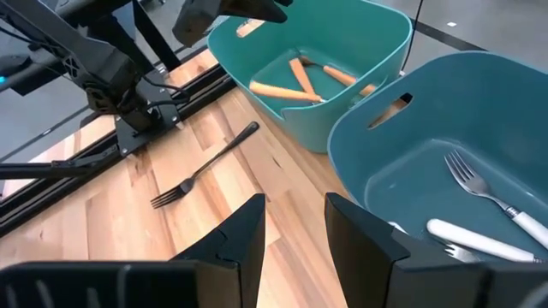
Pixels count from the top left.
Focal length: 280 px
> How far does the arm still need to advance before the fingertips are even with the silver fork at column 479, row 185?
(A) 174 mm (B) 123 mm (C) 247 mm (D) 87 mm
A
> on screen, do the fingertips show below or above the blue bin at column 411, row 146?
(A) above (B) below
B
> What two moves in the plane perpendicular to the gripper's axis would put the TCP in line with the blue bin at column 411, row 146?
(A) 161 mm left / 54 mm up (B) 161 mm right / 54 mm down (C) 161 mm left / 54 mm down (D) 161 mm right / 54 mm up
B
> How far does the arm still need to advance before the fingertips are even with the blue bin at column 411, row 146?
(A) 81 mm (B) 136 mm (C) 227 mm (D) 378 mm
C
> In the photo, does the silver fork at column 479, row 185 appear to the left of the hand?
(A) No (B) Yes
A
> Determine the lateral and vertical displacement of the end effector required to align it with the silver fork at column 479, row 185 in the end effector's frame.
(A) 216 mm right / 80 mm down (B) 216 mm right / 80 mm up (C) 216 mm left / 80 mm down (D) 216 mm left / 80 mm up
A
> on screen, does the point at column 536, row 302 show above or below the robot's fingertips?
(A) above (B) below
B
